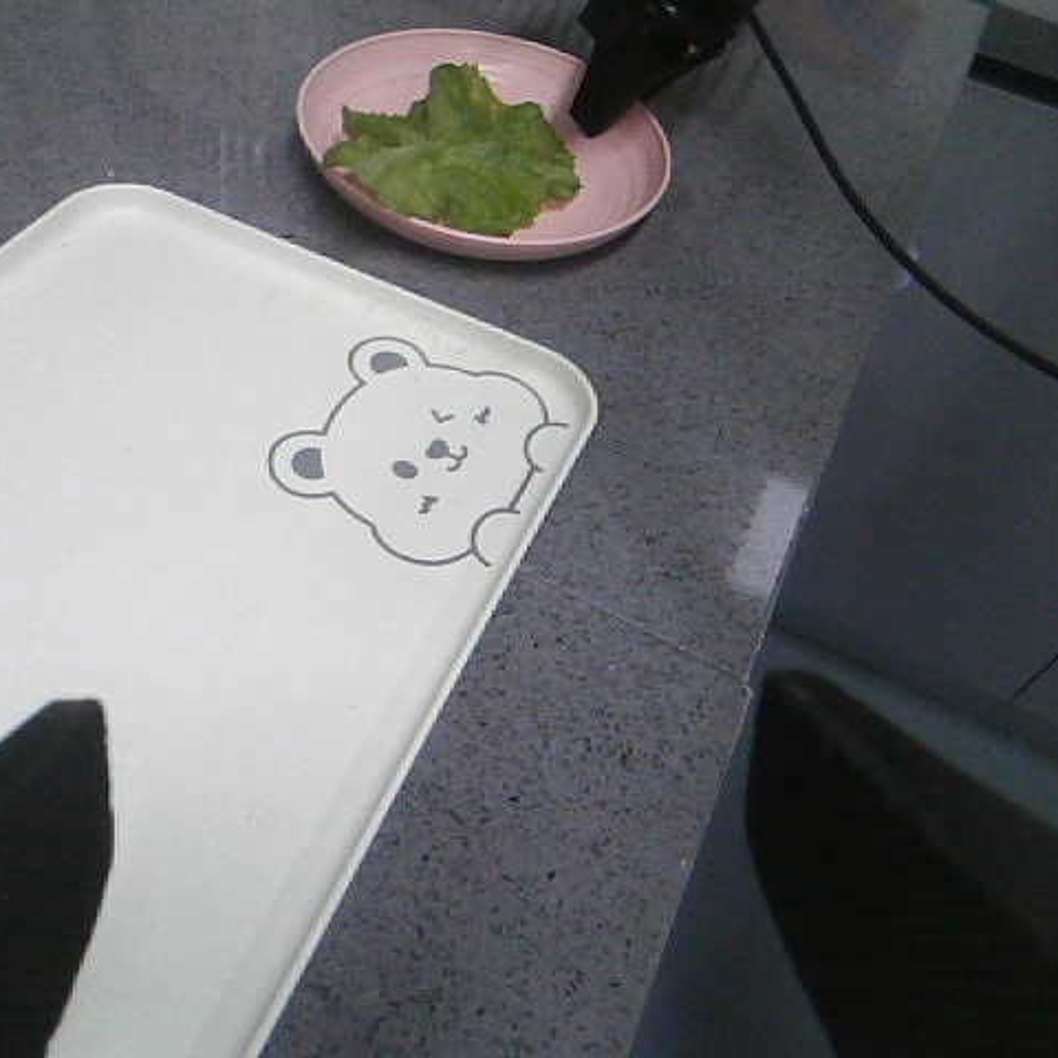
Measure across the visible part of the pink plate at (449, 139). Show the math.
True size ≈ 19.4 cm
Endpoints: (298, 114), (669, 176)
Size in pixels = √((669 − 298)² + (176 − 114)²) = 376 px
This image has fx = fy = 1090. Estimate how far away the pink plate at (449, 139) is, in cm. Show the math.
Distance = focal length × true size / size in pixels = 1090 × 19.4 / 376 = 56.2 cm
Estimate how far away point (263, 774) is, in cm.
34.7
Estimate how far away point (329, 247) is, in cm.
53.4
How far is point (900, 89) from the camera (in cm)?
70.7
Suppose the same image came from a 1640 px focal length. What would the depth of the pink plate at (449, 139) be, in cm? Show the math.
Distance = focal length × true size / size in pixels = 1640 × 19.4 / 376 = 84.6 cm
